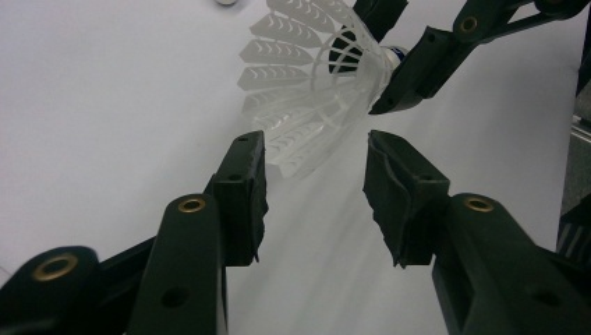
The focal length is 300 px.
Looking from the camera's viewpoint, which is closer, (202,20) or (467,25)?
(467,25)

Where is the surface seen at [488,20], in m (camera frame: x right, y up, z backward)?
(0.063, 0.048, -0.097)

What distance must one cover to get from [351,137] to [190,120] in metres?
0.116

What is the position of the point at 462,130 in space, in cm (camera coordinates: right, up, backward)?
(12.7, 2.9, -23.0)

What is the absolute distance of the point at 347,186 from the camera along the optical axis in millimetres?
199

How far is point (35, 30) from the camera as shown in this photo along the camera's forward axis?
0.244 metres

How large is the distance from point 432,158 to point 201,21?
0.224 metres

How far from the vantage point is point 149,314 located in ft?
0.154

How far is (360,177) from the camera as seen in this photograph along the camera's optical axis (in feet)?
0.665

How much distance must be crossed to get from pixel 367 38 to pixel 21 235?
208mm

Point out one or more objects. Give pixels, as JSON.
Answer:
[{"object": "skirt", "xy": [307, 77]}]

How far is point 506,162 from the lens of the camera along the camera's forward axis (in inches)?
8.63

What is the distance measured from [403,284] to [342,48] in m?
0.132

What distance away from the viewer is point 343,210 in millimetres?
191

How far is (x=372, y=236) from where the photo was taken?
0.184 meters

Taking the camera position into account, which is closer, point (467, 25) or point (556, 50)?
point (467, 25)

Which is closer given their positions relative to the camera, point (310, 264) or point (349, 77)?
point (349, 77)

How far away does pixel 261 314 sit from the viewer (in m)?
0.159
